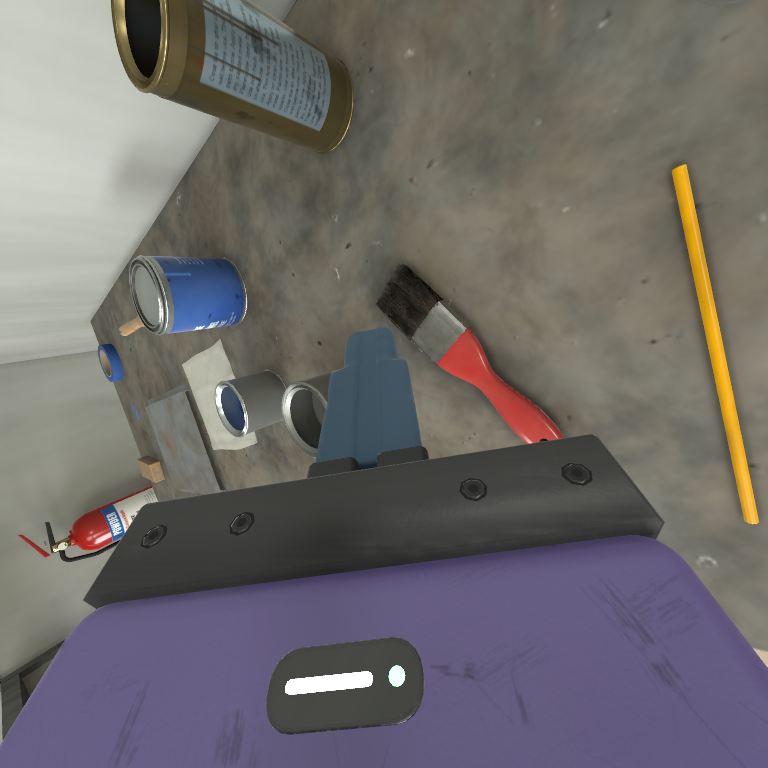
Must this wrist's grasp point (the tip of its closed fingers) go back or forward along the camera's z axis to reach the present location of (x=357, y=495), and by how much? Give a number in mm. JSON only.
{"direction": "back", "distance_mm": 89}

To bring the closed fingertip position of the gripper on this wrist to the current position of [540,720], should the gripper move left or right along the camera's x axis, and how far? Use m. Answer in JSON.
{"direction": "right", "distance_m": 0.020}

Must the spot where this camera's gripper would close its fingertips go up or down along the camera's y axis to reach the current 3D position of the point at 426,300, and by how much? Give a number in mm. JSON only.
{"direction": "up", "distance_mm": 66}

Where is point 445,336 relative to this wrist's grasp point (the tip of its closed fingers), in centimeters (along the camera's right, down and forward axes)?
(6.1, -3.2, 16.3)

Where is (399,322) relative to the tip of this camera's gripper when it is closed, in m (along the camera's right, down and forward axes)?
(0.020, -0.051, 0.195)

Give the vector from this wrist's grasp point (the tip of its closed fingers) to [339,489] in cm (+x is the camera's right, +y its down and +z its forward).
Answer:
(-0.5, 3.3, -8.7)

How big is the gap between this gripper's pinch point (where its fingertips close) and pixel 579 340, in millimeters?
194

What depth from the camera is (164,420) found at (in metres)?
0.858

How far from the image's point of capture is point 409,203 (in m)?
0.322

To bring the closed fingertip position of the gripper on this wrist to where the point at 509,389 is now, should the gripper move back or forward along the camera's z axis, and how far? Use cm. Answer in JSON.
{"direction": "forward", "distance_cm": 14.4}

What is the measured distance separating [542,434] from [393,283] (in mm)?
199

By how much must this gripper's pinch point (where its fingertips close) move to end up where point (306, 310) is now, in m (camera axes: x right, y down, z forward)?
(-0.099, -0.085, 0.295)

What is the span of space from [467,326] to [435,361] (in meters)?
0.046

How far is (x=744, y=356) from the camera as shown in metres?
0.212

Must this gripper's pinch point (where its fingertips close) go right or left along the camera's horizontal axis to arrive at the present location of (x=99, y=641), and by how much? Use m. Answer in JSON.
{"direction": "left", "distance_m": 0.038}

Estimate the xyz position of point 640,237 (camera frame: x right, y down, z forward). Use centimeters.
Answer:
(17.2, -9.8, 22.8)

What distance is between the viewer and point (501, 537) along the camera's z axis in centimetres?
5.2

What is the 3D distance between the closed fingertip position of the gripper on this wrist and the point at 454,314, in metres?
0.180

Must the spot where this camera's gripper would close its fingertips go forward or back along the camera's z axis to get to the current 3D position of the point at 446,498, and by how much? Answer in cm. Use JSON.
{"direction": "back", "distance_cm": 9.3}

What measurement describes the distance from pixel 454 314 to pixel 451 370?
5.3cm
